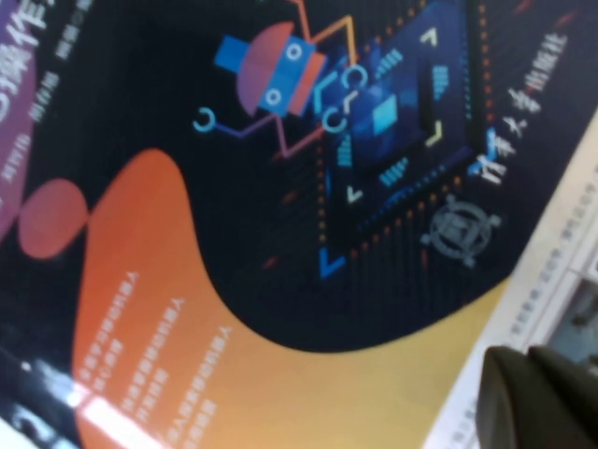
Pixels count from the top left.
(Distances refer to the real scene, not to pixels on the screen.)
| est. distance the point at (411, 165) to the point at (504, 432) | 7.8 cm |
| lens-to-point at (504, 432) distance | 9.9 cm |
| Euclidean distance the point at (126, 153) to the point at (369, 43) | 8.2 cm |
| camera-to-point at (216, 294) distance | 17.0 cm |
